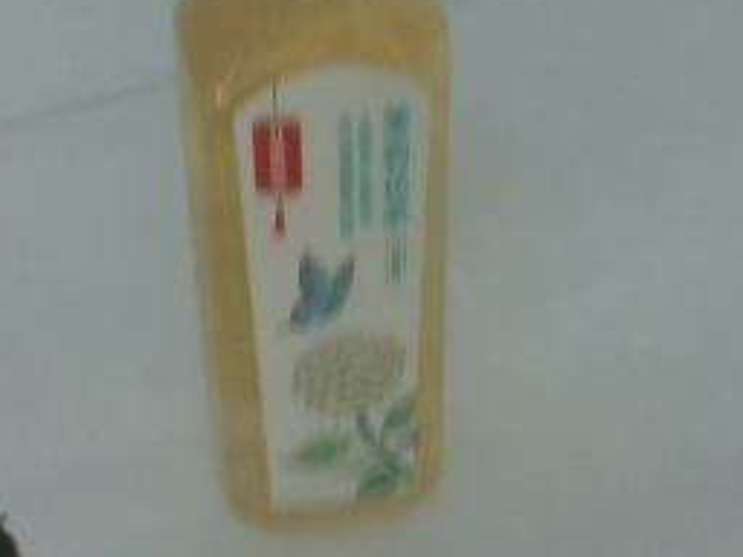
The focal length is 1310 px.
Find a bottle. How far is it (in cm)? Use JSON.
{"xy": [309, 13], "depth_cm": 26.8}
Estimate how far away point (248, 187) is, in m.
0.29
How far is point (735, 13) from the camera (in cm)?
66.1
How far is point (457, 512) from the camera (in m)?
0.36
